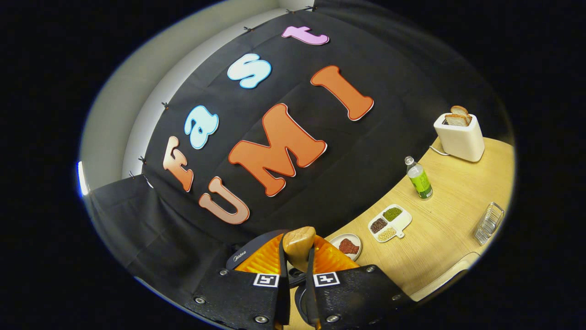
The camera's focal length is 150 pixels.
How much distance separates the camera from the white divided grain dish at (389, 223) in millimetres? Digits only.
429
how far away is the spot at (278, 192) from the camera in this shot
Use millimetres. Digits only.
679
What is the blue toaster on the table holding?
Bread, but the toaster is white.
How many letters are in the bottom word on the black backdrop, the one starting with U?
Three letters
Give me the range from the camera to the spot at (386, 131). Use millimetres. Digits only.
568
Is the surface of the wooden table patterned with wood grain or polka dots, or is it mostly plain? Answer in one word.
Plain
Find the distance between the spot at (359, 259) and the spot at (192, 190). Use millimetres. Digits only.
947
